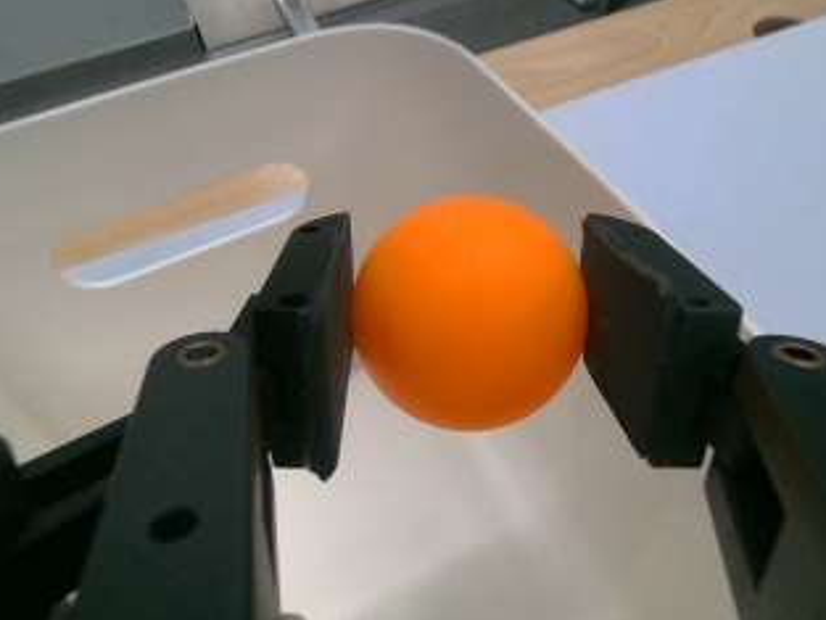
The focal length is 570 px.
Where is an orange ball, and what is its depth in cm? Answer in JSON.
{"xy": [471, 312], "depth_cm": 9.9}
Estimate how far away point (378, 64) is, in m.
0.169
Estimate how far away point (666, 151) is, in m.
0.344
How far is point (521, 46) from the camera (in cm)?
44.9
